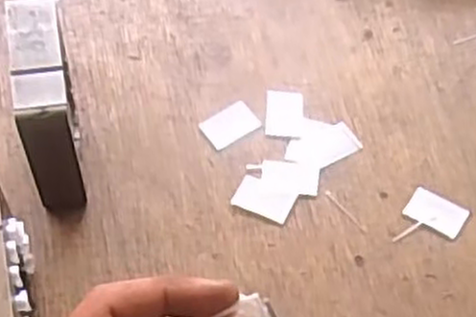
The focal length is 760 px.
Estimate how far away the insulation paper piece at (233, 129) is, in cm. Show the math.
Endpoints: (206, 140), (253, 112)
True size ≈ 3.0 cm
Apparent size = √((253 - 206)² + (140 - 112)²) = 55 px
Depth = focal length × true size / apparent size = 760 × 3.0 / 55 = 41.5 cm
